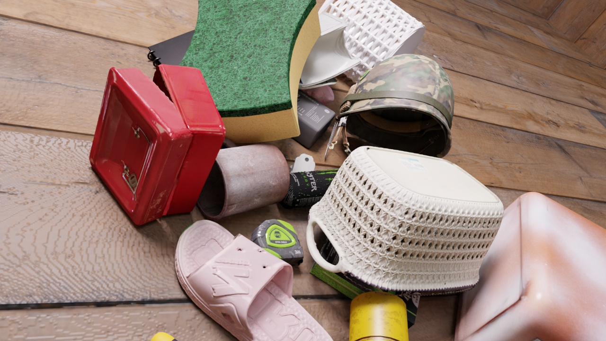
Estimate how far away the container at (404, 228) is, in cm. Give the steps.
Edges: (308, 220), (501, 220)
Real size ≈ 26.1 cm
Apparent size = 501 - 308 = 193 px
Focal length ≈ 430 px
Depth = focal length · real size / apparent size = 430 · 26.1 / 193 = 58.2 cm
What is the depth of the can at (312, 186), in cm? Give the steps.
Edges: (280, 203), (338, 169)
Real size ≈ 10.1 cm
Apparent size = √((338 - 280)² + (203 - 169)²) = 67 px
Depth = focal length · real size / apparent size = 430 · 10.1 / 67 = 64.8 cm
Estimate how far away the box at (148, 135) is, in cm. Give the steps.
Edges: (159, 65), (158, 218)
Real size ≈ 18.7 cm
Apparent size = √((159 - 158)² + (218 - 65)²) = 153 px
Depth = focal length · real size / apparent size = 430 · 18.7 / 153 = 52.6 cm
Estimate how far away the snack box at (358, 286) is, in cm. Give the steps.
Edges: (315, 263), (414, 323)
Real size ≈ 16.0 cm
Apparent size = √((414 - 315)² + (323 - 263)²) = 116 px
Depth = focal length · real size / apparent size = 430 · 16.0 / 116 = 59.3 cm
